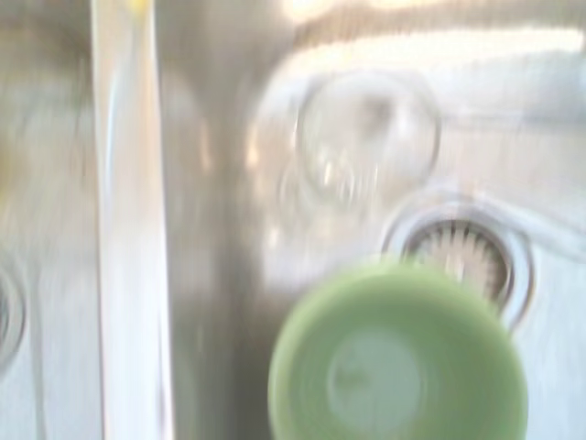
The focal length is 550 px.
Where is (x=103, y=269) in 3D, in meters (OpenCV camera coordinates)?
(-0.084, 0.020, 0.235)

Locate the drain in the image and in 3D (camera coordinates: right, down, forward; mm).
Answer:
(458, 256), at (125, 26, 436)

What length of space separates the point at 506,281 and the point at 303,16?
268mm

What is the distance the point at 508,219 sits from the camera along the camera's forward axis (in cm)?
43.8

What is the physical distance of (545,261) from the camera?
43.6 centimetres

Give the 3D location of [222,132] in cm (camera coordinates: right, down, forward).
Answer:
(-6.1, -7.1, 42.9)

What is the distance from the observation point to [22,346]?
422mm

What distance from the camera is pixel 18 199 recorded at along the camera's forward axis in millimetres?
434

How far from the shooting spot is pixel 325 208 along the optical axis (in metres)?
0.436

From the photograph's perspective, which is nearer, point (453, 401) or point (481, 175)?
point (453, 401)

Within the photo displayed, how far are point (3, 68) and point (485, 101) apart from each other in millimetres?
388

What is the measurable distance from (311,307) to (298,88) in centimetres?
19.0

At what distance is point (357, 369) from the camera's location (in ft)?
1.356

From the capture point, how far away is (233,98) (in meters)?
0.439

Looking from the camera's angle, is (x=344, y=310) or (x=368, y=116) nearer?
(x=344, y=310)

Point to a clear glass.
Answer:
(365, 137)

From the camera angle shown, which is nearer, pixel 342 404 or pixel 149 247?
pixel 149 247

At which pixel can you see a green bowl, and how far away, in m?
(398,362), 0.414 m

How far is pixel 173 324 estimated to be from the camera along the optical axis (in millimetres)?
239
